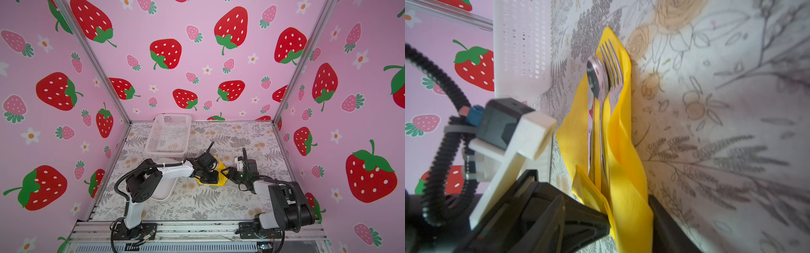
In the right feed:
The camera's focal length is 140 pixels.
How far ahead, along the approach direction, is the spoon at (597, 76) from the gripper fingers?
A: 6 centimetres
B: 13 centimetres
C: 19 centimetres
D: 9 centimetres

D

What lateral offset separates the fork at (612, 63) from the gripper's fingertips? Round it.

1 centimetre to the right.

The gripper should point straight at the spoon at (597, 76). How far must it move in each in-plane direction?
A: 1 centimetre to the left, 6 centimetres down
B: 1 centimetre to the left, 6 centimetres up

B

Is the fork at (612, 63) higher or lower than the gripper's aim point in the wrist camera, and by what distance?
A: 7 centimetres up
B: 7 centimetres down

A

